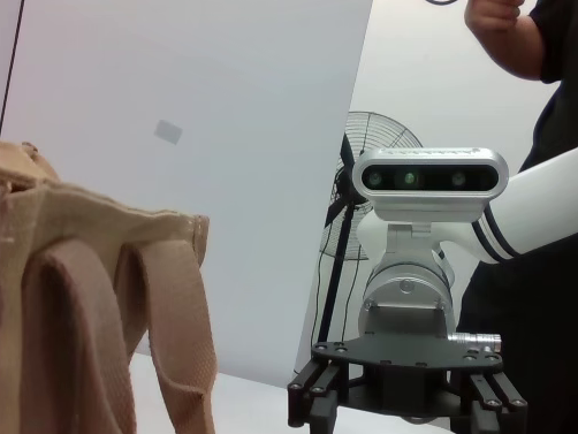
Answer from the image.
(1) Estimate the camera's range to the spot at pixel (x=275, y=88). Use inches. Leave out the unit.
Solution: 32.0
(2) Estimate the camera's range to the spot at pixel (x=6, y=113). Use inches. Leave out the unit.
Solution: 33.2
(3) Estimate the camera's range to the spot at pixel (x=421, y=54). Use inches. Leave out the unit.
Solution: 89.0
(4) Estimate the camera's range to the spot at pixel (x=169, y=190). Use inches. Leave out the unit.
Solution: 32.5
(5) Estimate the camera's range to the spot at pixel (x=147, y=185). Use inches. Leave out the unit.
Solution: 32.6
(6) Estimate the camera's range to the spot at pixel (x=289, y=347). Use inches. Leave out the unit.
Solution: 32.4
